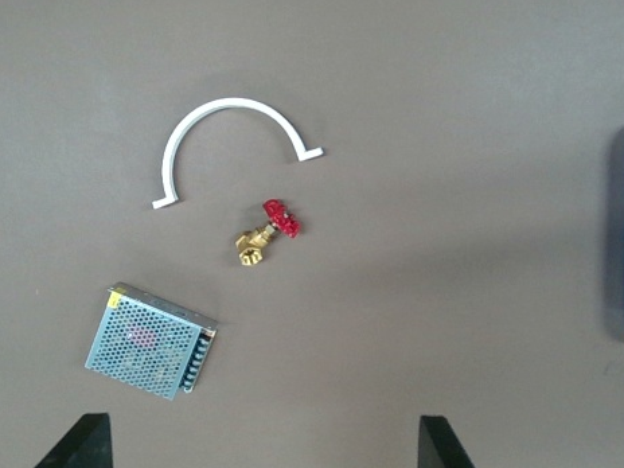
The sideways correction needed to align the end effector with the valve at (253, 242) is 1.6 inches to the left.
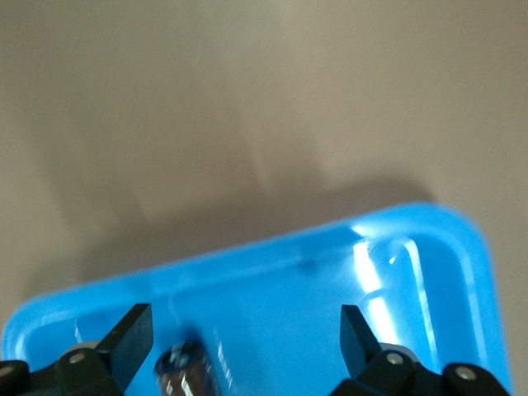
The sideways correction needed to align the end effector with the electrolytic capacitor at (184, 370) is 1.3 inches to the left.
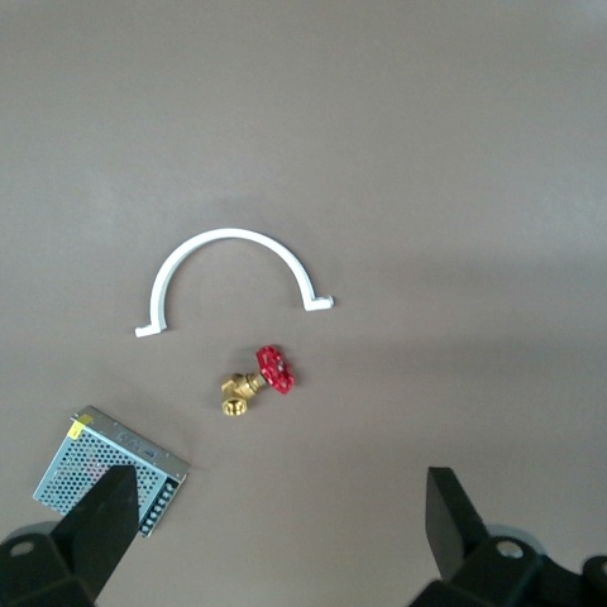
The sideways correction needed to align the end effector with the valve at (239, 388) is 2.5 inches to the left.
